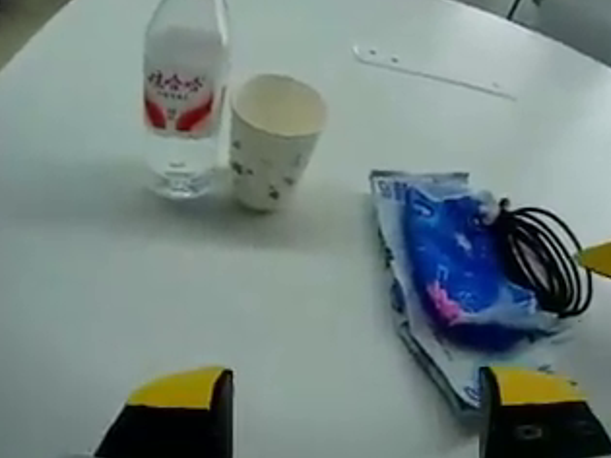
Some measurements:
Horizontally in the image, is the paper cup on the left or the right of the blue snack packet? Left
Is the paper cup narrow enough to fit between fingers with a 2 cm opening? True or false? False
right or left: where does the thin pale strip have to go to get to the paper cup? Left
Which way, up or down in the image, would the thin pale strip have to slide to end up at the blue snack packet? Down
